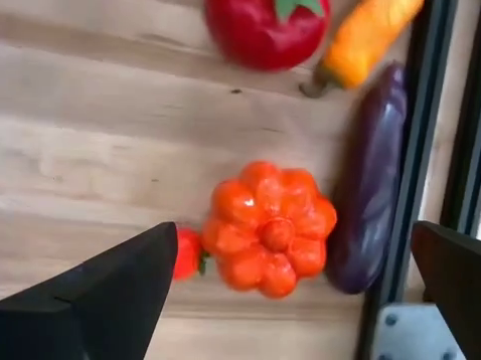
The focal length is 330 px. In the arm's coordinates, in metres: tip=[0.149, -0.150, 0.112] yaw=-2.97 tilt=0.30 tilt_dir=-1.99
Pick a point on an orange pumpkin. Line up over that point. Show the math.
Orange pumpkin: pixel (272, 229)
Spot straight below the gripper: (266, 198)
Error right in the image ≈ 0.002 m
Error up in the image ≈ -0.016 m
Image right, in the arm's axes = (cos(yaw), sin(yaw)) = (cos(-2.97), sin(-2.97)) = (-0.985, -0.171)
Image up, in the arm's axes = (-sin(yaw), cos(yaw)) = (0.171, -0.985)
Move = error right × image right + error up × image up = 0.002 × (-0.985, -0.171) + (-0.016) × (0.171, -0.985) = (-0.005, 0.015) m
New position = tip + move = (0.149, -0.150) + (-0.005, 0.015) = (0.144, -0.135) m
Length of the move = √((-0.005)² + 0.015²) = 0.016 m
Lined up already (within 0.02 m)? 0.016 < 0.02, so yes
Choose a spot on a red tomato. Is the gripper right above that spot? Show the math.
Red tomato: pixel (266, 27)
Spot straight below the gripper: (266, 198)
Error right in the image ≈ -0.001 m
Error up in the image ≈ 0.090 m
Image right, in the arm's axes = (cos(yaw), sin(yaw)) = (cos(-2.97), sin(-2.97)) = (-0.985, -0.171)
Image up, in the arm's axes = (-sin(yaw), cos(yaw)) = (0.171, -0.985)
Move = error right × image right + error up × image up = -0.001 × (-0.985, -0.171) + 0.090 × (0.171, -0.985) = (0.016, -0.088) m
New position = tip + move = (0.149, -0.150) + (0.016, -0.088) = (0.165, -0.238) m
Length of the move = √(0.016² + (-0.088)²) = 0.089 m
Lined up (within 0.02 m)? 0.089 ≥ 0.02, so no
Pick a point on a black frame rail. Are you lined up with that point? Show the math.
Black frame rail: pixel (474, 127)
Spot straight below the gripper: (266, 198)
Error right in the image ≈ 0.165 m
Error up in the image ≈ 0.043 m
Image right, in the arm's axes = (cos(yaw), sin(yaw)) = (cos(-2.97), sin(-2.97)) = (-0.985, -0.171)
Image up, in the arm's axes = (-sin(yaw), cos(yaw)) = (0.171, -0.985)
Move = error right × image right + error up × image up = 0.165 × (-0.985, -0.171) + 0.043 × (0.171, -0.985) = (-0.155, -0.071) m
New position = tip + move = (0.149, -0.150) + (-0.155, -0.071) = (-0.006, -0.221) m
Length of the move = √((-0.155)² + (-0.071)²) = 0.170 m
Lined up (within 0.02 m)? 0.170 ≥ 0.02, so no
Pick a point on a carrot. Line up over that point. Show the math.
Carrot: pixel (364, 38)
Spot straight below the gripper: (266, 198)
Error right in the image ≈ 0.067 m
Error up in the image ≈ 0.097 m
Image right, in the arm's axes = (cos(yaw), sin(yaw)) = (cos(-2.97), sin(-2.97)) = (-0.985, -0.171)
Image up, in the arm's axes = (-sin(yaw), cos(yaw)) = (0.171, -0.985)
Move = error right × image right + error up × image up = 0.067 × (-0.985, -0.171) + 0.097 × (0.171, -0.985) = (-0.049, -0.107) m
New position = tip + move = (0.149, -0.150) + (-0.049, -0.107) = (0.100, -0.257) m
Length of the move = √((-0.049)² + (-0.107)²) = 0.118 m
Lined up already (within 0.02 m)? 0.118 ≥ 0.02, so no
